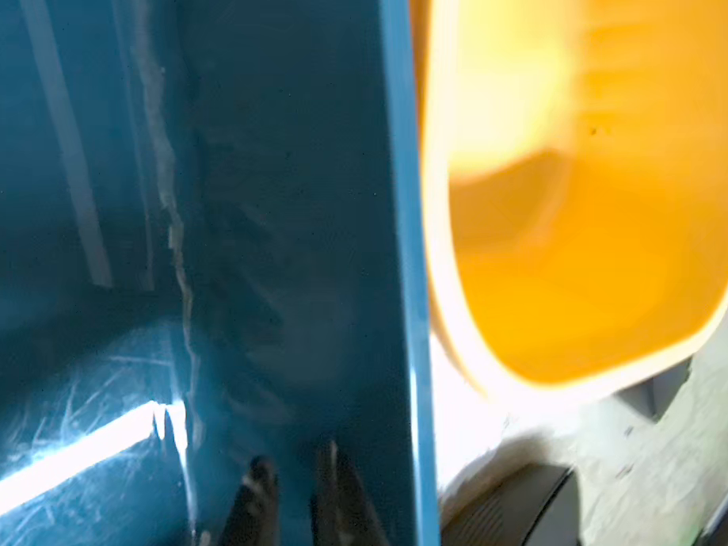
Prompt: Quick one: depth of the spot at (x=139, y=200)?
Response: 10.8cm

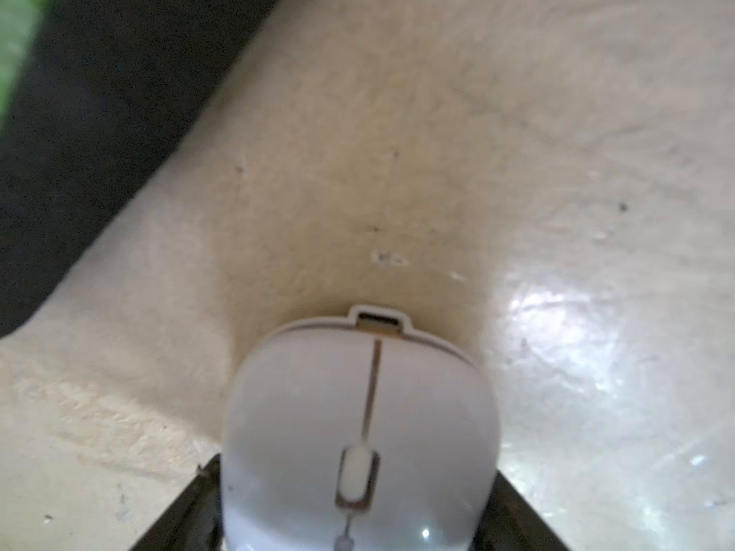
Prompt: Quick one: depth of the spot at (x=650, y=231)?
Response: 6.3cm

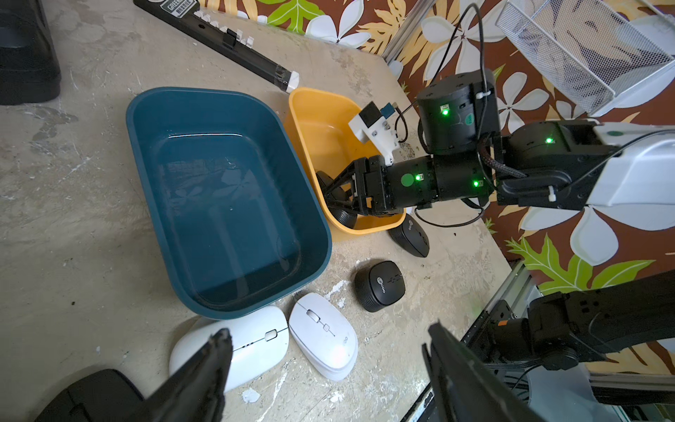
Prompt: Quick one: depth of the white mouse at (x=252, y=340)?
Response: 23.0cm

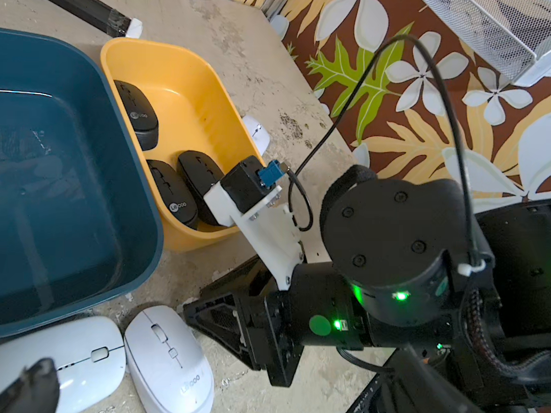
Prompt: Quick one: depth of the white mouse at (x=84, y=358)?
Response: 23.9cm

